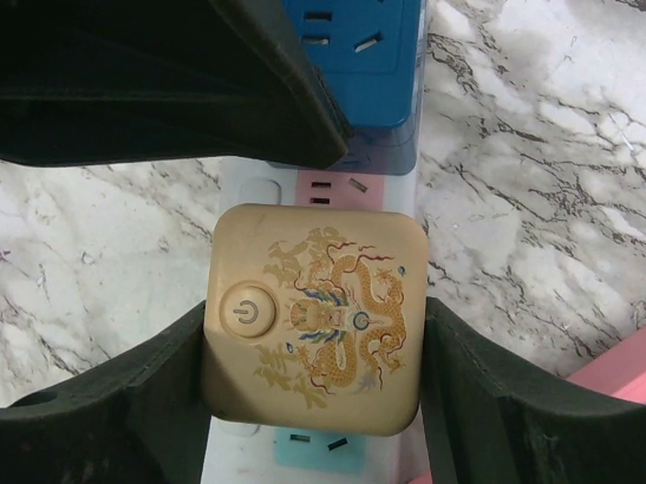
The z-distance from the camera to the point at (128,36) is 8.2 cm.
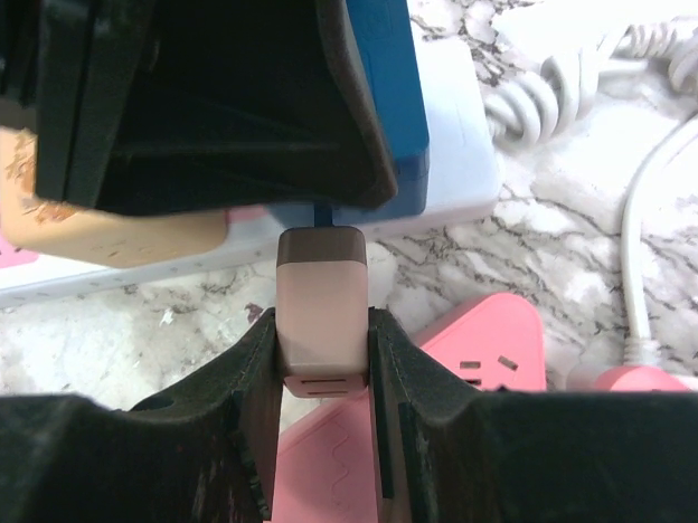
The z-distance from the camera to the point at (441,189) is 17.8 cm.
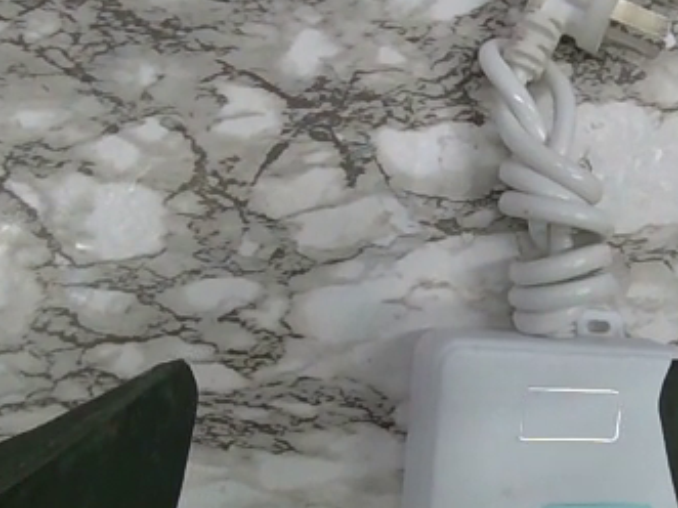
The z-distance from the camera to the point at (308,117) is 23.3 cm.
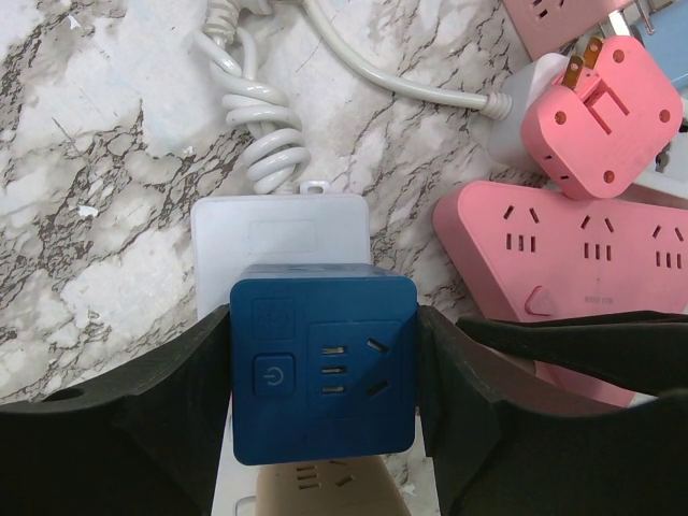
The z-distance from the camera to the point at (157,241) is 20.5 cm.
